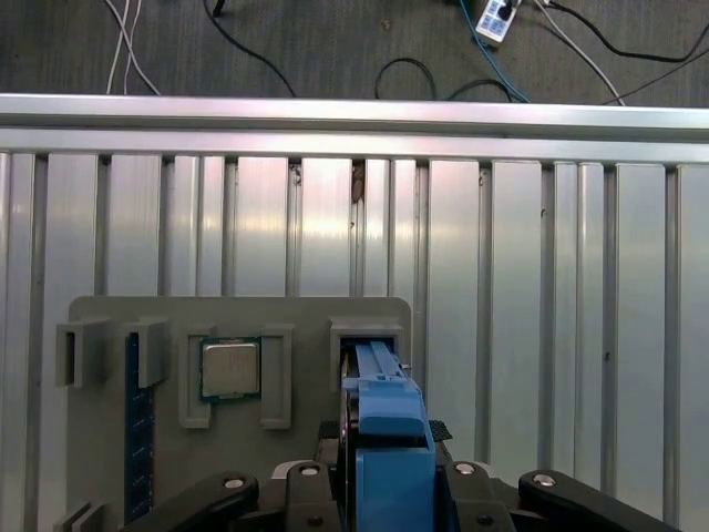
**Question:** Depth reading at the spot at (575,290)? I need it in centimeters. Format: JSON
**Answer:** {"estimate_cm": 27.7}

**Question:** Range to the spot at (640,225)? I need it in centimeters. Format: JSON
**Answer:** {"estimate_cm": 27.8}

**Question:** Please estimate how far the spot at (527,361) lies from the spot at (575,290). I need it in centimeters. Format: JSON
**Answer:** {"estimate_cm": 5.4}

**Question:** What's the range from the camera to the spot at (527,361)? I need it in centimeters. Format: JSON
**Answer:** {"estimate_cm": 27.5}

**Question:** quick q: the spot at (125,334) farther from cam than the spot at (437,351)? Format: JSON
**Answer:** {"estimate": false}

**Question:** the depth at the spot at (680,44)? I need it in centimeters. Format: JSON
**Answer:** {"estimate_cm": 115.1}

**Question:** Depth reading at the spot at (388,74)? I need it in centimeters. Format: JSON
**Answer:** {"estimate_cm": 112.9}

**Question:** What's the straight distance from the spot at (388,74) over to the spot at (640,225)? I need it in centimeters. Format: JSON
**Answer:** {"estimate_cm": 98.0}

